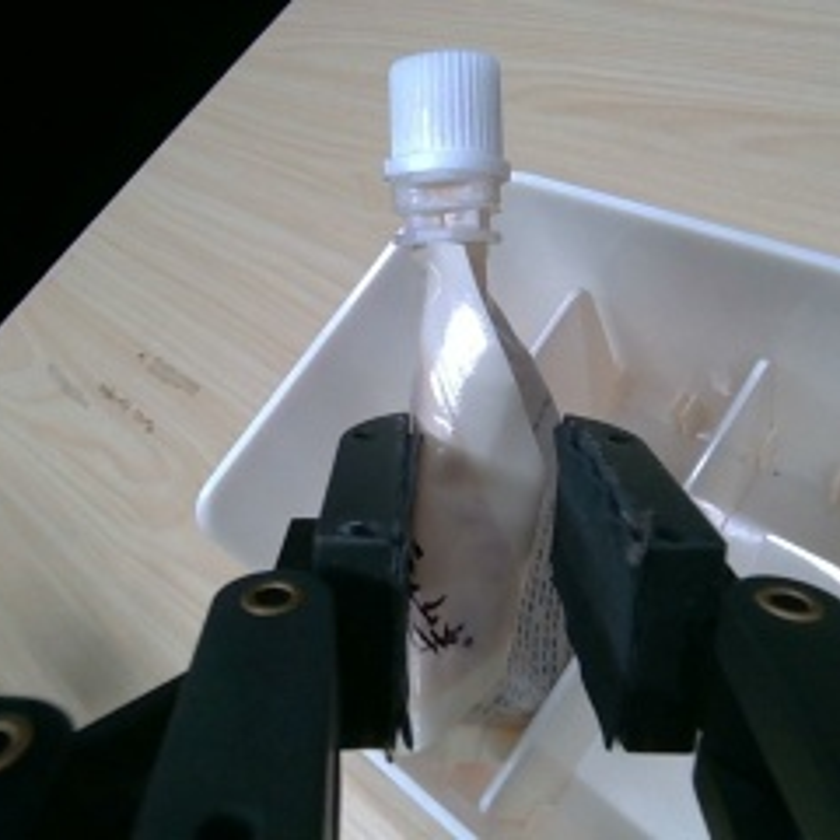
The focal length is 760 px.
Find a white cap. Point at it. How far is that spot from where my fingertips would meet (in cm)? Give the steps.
Where the fingertips would meet: pixel (468, 464), depth ~ 11.2 cm
White cap: pixel (456, 148), depth ~ 10.1 cm
Forward = object depth - fingertip depth = 10.1 - 11.2 = -1.1 cm
Right of the fingertips ~ -0.2 cm
Down from the fingertips ~ -4.3 cm
Distance = sqrt(forward**2 + right**2 + down**2) = sqrt((-1.1)**2 + (-0.2)**2 + (-4.3)**2) = 4.4 cm
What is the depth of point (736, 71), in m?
0.31
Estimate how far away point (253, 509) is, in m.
0.20
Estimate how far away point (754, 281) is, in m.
0.17
